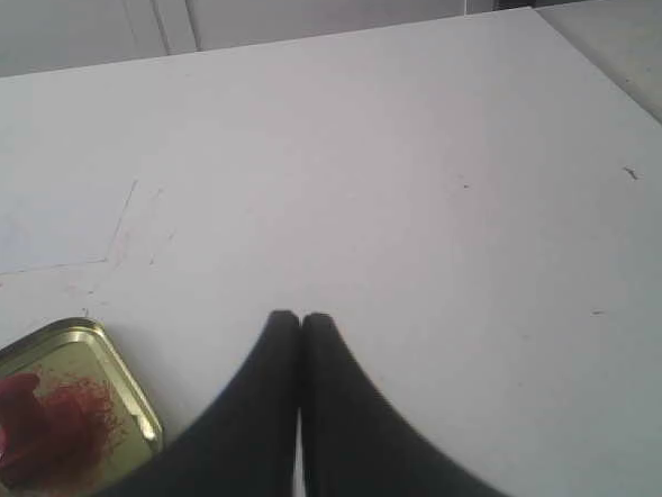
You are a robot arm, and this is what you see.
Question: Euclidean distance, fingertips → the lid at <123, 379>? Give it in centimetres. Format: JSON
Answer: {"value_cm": 23}

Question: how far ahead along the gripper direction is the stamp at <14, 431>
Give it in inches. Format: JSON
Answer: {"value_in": 4}

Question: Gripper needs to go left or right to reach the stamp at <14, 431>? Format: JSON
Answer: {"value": "left"}

